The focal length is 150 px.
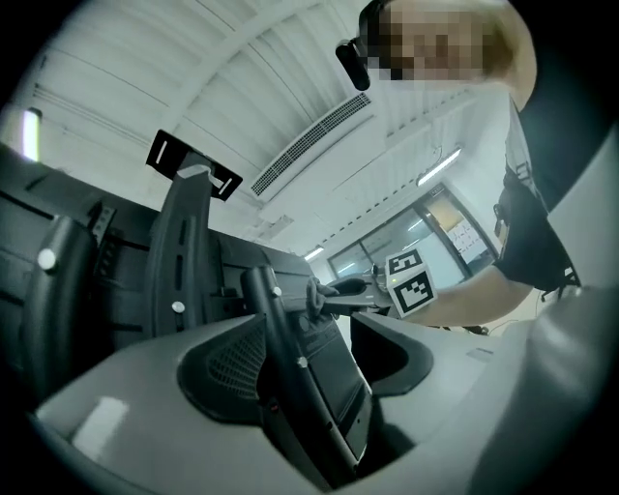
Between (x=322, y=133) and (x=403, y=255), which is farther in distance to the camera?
(x=322, y=133)

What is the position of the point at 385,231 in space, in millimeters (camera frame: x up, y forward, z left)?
(317, 3463, -1933)

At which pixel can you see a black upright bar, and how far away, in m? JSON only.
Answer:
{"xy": [280, 357], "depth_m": 0.139}

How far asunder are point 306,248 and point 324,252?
562mm

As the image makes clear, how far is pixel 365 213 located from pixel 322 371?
3415 millimetres

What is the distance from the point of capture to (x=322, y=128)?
1.056 m

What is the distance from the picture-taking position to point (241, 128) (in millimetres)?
1012

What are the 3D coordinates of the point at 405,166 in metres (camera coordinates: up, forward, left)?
(1.487, 2.323, -1.853)

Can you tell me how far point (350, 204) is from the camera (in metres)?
2.753

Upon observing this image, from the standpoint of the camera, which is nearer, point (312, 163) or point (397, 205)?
point (312, 163)

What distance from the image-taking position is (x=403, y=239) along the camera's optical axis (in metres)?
3.196

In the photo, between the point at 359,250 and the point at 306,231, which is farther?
the point at 359,250

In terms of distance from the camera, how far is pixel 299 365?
13.9 cm

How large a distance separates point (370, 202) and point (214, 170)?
10.454ft

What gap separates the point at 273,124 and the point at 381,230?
10.978 feet

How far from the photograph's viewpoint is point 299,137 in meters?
1.112

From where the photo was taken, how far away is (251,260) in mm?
398

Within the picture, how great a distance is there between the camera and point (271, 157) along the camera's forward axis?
137.7cm
